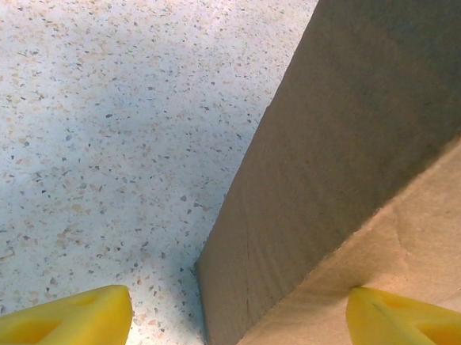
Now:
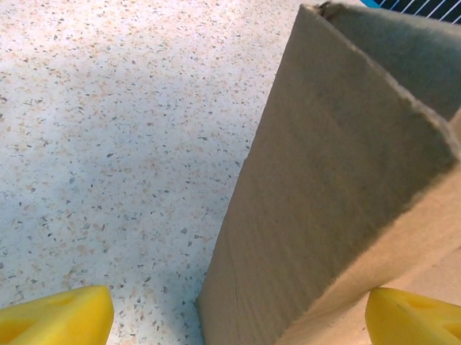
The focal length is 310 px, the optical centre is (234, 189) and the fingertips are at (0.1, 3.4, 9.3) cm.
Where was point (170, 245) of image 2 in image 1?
[169, 211]
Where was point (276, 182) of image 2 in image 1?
[309, 120]
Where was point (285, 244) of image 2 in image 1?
[317, 184]
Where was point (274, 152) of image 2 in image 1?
[308, 91]
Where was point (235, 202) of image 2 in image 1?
[253, 154]
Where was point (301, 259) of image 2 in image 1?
[337, 195]
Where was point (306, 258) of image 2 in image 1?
[345, 192]
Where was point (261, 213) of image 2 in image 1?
[287, 157]
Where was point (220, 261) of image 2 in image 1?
[229, 218]
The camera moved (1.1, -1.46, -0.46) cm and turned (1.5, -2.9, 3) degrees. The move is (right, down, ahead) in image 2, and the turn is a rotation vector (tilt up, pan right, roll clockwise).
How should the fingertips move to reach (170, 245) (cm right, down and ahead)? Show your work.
Same point in image 1: (169, 211)
Lens distortion: small
With the camera's turn undone = (169, 211) rotated by (-1.5, 2.9, -3) degrees = (187, 222)
Parallax in y = 222 - 245 = -23 px
Pixels from centre = 222 - 189 = 33 px
Depth = (focal length × move down - pixels from centre × move ahead) / parallax = (310 × (-1.46) - 33 × (-0.46)) / (-23) = (-452.6 - (-15.18)) / (-23) = -437.42 / (-23) = 19.0 cm
Right of the camera = (x - centre x) × depth / focal length = (170 - 234) × 19.0 / 310 = -3.9 cm
Down from the camera = (y - centre y) × depth / focal length = (245 - 189) × 19.0 / 310 = 3.4 cm
From the fingertips = (right, down, depth) - fingertips = (-3.9, 3.4, 19.0) - (0.1, 3.4, 9.3) = (-4.0, 0.0, 9.7) cm
Would closing now pinch that exact spot? no
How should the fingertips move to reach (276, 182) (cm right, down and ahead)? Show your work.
Same point in image 1: (309, 120)
Lens distortion: small
With the camera's turn undone = (309, 120) rotated by (-1.5, 2.9, -3) degrees = (322, 123)
Parallax in y = 123 - 182 = -59 px
Pixels from centre = 123 - 189 = -66 px
Depth = (focal length × move down - pixels from centre × move ahead) / parallax = (310 × (-1.46) - (-66) × (-0.46)) / (-59) = (-452.6 - 30.36) / (-59) = -482.96 / (-59) = 8.2 cm
Right of the camera = (x - centre x) × depth / focal length = (276 - 234) × 8.2 / 310 = 1.1 cm
Down from the camera = (y - centre y) × depth / focal length = (182 - 189) × 8.2 / 310 = -0.2 cm
From the fingertips = (right, down, depth) - fingertips = (1.1, -0.2, 8.2) - (0.1, 3.4, 9.3) = (1.0, -3.6, -1.1) cm
Would closing now pinch that exact spot? no
